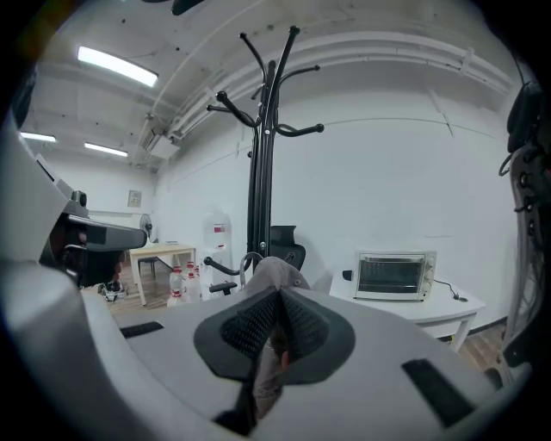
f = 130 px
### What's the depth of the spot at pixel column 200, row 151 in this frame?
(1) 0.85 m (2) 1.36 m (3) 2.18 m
3

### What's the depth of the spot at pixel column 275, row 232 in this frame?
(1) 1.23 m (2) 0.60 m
1

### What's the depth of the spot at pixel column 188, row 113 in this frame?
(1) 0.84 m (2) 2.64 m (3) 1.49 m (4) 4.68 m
3

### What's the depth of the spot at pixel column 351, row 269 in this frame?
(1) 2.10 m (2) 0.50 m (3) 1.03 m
3

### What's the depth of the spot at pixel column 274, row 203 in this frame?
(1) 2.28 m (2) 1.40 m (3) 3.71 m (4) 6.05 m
2

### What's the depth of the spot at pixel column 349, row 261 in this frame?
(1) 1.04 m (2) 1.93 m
1

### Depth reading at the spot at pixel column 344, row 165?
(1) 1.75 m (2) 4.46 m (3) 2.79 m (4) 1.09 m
4

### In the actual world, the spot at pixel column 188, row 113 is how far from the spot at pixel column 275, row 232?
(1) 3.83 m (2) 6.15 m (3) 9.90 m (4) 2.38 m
4

